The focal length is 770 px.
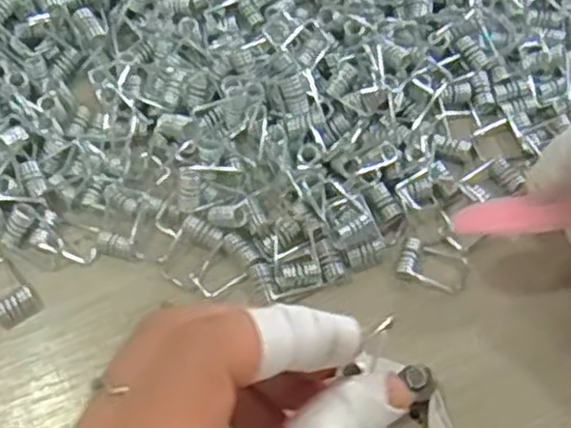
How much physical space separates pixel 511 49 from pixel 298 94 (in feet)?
0.276

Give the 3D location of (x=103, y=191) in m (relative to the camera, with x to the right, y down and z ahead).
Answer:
(-0.063, -0.008, 0.266)

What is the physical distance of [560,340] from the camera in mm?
249

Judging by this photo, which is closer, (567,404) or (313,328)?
(313,328)

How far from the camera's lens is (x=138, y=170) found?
0.904ft

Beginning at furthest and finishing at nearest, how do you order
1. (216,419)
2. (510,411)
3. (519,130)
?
(519,130)
(510,411)
(216,419)

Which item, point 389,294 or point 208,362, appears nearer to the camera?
point 208,362

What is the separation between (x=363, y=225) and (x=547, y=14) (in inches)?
4.51

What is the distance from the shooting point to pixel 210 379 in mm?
155

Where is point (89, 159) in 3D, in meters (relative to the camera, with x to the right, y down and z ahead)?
(-0.069, -0.019, 0.271)

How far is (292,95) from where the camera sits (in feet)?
0.877

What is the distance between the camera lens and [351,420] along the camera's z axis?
0.181 metres

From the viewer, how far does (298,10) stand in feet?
0.973

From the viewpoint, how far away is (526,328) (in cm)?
25.0

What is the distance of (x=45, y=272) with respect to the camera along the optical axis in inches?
10.33

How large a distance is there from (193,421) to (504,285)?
13.9cm

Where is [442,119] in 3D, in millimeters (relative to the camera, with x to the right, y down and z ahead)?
(57, -34, 277)

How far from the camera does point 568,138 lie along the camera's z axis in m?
0.221

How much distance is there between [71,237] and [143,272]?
0.095ft

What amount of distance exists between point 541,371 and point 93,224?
15.8 cm

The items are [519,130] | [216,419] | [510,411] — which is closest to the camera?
[216,419]

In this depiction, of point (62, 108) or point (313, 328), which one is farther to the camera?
point (62, 108)

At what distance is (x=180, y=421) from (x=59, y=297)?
12.3 cm
